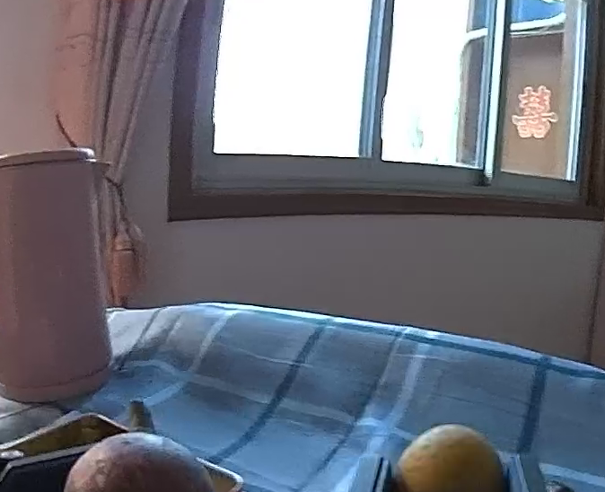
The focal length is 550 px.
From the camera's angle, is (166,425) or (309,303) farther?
(309,303)

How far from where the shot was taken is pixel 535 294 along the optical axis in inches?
79.65

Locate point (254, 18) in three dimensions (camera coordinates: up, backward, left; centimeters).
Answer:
(62.1, -142.0, 15.9)

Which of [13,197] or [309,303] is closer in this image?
[13,197]

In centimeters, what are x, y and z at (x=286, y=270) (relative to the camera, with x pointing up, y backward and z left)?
(-6.5, -147.4, 4.2)

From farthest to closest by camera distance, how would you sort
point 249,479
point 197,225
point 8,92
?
point 197,225, point 8,92, point 249,479

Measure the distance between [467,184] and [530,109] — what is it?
1.783 ft

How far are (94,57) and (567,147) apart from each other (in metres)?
1.968

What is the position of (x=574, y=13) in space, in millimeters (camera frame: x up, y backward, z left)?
(1093, -2097, -1129)

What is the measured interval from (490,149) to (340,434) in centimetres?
169.7

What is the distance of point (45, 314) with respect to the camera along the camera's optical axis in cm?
47.9

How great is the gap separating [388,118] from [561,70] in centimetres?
103.0

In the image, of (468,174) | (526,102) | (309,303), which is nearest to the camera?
(309,303)

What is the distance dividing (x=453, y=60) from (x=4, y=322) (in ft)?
5.662

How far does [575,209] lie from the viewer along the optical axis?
2.087m

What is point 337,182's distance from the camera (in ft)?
5.175

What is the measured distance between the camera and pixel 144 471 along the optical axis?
14.1 cm

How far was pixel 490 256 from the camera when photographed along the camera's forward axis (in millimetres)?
1870

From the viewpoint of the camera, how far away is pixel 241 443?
402 mm

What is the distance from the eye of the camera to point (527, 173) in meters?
2.118

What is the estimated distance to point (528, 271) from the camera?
1.984 m

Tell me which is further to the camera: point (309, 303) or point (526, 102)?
point (526, 102)

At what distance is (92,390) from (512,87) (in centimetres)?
195.3
